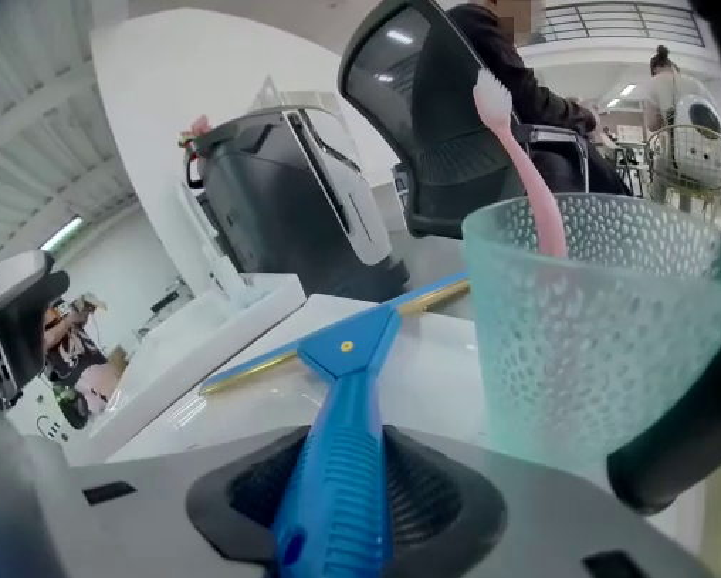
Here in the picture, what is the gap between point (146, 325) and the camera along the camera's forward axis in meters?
1.007

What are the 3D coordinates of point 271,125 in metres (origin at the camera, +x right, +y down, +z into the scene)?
(-0.326, -0.642, 0.705)

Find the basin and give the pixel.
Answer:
(442, 367)

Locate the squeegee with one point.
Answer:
[345,409]

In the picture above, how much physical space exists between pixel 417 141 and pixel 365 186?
0.476m

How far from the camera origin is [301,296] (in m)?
0.398

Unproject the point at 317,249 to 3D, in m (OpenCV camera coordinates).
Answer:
(-0.179, -0.169, 0.890)

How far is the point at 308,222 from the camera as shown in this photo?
0.857m

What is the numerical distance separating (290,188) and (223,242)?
554mm

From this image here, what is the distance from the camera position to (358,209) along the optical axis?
1.001 m

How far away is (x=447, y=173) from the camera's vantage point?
592 millimetres

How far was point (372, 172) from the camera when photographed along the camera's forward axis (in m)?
2.571

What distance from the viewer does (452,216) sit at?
24.20 inches

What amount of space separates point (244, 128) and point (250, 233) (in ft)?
1.311

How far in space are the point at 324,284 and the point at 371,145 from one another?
2.501 metres

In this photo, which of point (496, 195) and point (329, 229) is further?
point (329, 229)

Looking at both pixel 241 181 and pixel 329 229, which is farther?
pixel 329 229

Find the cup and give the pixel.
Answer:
(598,324)

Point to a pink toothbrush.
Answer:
(540,202)

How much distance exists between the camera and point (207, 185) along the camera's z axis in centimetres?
84.2

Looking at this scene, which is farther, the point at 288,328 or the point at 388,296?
the point at 388,296
